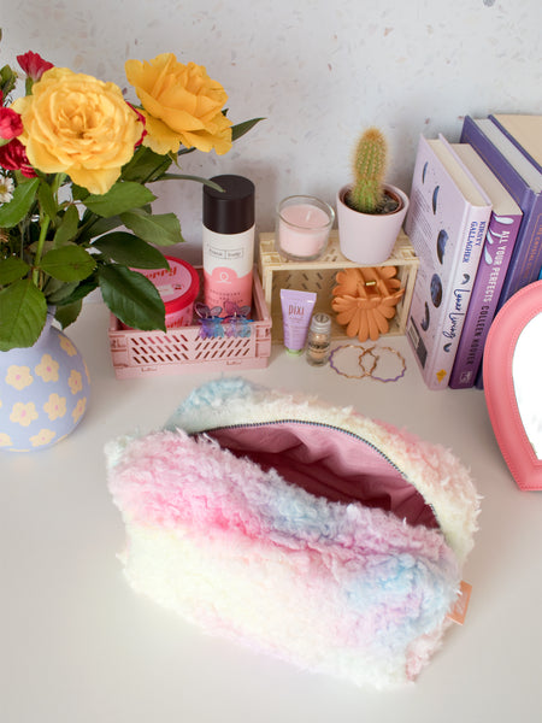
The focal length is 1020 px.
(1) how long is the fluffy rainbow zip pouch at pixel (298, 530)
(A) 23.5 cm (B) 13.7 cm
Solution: (A)
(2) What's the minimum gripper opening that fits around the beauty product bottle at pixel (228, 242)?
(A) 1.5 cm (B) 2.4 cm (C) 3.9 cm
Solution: (C)
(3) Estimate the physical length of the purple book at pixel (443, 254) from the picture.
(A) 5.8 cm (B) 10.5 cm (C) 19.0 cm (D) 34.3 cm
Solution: (C)
